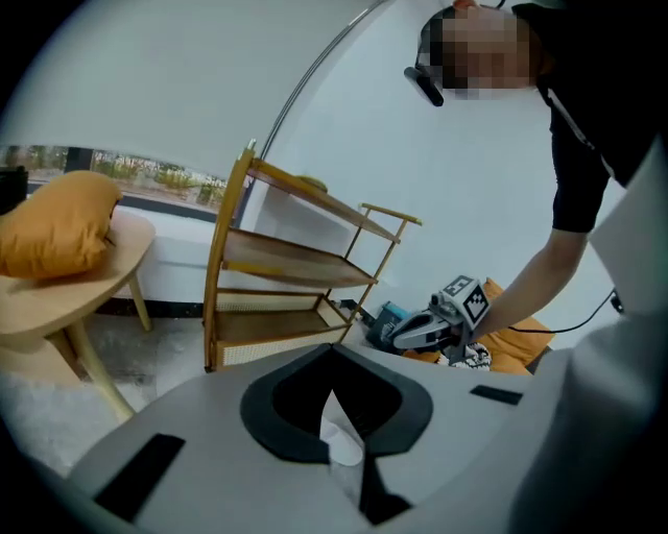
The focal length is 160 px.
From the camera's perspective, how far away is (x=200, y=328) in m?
0.550

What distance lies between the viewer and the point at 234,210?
28.1 cm

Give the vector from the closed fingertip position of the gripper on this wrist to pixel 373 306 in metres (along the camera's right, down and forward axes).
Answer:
(0.330, 0.272, 1.159)

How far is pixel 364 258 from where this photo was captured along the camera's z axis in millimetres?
1242

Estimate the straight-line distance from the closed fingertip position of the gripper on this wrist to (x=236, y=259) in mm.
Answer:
316

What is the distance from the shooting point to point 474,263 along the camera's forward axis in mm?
858

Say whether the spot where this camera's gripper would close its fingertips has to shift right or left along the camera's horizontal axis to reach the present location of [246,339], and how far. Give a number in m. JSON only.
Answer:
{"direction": "left", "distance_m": 0.280}

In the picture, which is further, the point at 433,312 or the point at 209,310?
the point at 209,310

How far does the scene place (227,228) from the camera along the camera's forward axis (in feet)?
0.941

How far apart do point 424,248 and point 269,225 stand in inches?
41.67

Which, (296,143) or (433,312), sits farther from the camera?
(296,143)

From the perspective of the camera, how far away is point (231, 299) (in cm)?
64.4

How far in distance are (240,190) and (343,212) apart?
271 mm

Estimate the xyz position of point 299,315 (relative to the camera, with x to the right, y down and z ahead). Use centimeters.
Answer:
(-19.9, 28.8, 90.3)

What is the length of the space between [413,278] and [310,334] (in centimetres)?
87.6

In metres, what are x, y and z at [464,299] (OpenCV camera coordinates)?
(0.221, 0.055, 0.215)

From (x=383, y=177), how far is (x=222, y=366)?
1236mm

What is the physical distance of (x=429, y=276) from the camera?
1.038 m

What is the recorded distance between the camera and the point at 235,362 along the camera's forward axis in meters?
0.445

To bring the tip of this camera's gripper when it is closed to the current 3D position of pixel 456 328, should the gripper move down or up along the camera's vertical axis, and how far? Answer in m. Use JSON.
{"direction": "down", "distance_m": 0.052}

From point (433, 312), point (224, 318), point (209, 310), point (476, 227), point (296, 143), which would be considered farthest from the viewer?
point (476, 227)

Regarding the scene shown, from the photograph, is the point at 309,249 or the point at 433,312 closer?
the point at 433,312

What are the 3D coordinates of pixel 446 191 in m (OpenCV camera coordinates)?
(0.876, -0.587, 0.992)

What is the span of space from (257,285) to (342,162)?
0.732 metres

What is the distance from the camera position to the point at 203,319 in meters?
0.578

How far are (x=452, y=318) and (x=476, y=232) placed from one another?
3.476ft

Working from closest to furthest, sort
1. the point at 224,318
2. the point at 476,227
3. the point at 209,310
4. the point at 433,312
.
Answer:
the point at 433,312 < the point at 209,310 < the point at 224,318 < the point at 476,227
